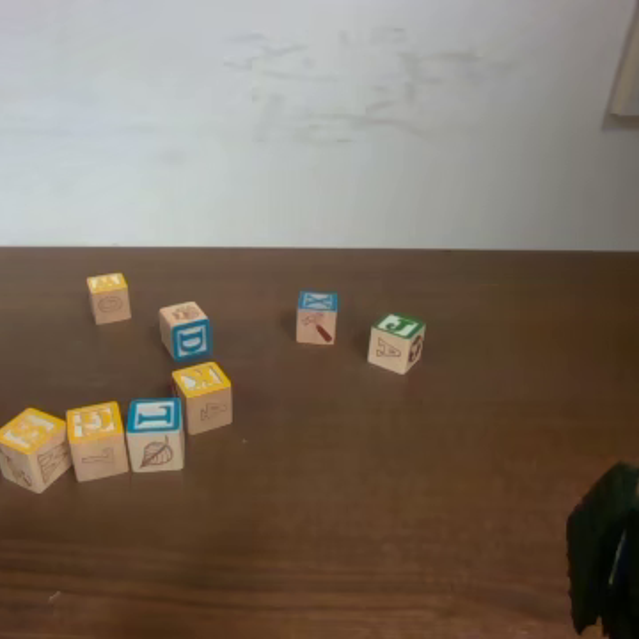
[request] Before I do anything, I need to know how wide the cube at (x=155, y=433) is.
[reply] 3.2 cm
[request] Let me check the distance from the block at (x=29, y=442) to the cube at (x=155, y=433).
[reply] 6.9 cm
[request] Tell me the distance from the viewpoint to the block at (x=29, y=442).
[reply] 31.7 cm
